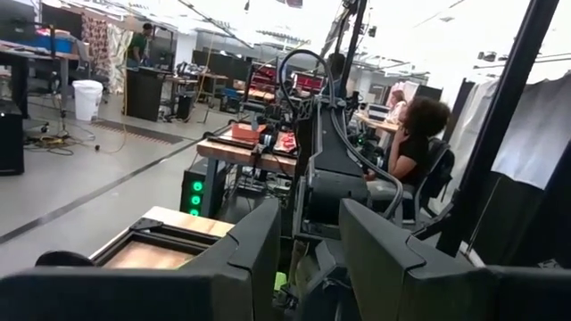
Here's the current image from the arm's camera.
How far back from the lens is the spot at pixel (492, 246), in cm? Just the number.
262.6
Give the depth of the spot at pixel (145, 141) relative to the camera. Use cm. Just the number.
452.4
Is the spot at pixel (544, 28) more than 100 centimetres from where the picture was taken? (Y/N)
N
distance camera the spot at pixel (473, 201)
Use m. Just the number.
0.626
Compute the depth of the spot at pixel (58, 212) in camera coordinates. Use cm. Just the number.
226.2
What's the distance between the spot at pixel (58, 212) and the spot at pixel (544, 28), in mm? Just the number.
2942
